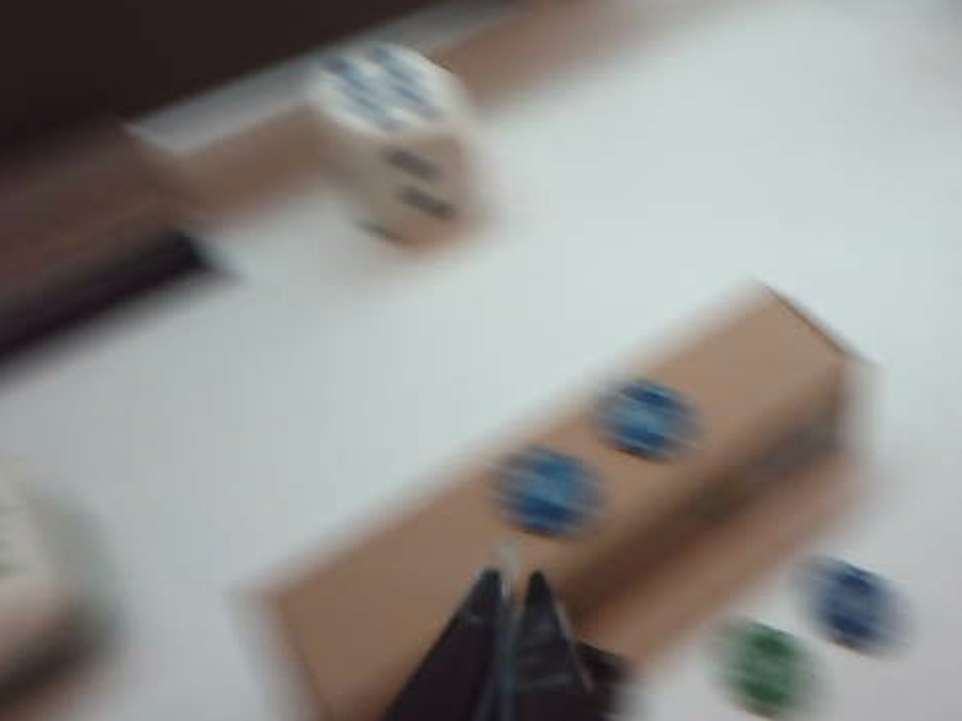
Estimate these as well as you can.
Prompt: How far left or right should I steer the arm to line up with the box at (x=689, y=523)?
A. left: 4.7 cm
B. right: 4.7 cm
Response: B

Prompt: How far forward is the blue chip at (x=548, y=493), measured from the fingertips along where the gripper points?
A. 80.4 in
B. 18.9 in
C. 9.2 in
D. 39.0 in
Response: C

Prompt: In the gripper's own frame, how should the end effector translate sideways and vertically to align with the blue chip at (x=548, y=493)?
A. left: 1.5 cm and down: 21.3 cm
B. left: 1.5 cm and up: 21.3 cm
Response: A

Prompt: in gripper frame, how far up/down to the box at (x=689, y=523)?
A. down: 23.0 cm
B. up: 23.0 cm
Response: A

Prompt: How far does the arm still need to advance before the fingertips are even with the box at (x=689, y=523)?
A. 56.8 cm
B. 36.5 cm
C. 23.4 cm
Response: C

